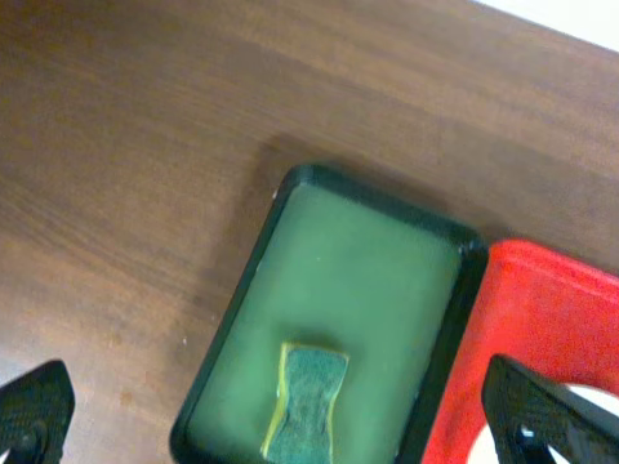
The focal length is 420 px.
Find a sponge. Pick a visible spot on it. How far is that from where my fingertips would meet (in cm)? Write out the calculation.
Where the fingertips would meet: at (276, 380), depth ≈ 9.5 cm
Sponge: at (312, 366), depth ≈ 34.3 cm
Forward = object depth − fingertip depth = 34.3 − 9.5 = 24.8 cm
Right of the fingertips ≈ 2.7 cm
Down from the fingertips ≈ 7.6 cm
Total distance = √(forward² + right² + down²) = √(24.8² + 2.7² + 7.6²) = 26.1 cm
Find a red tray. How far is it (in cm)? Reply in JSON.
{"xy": [599, 333], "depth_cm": 38.2}
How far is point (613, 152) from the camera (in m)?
0.427
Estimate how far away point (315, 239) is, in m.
0.390
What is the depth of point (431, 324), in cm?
37.6
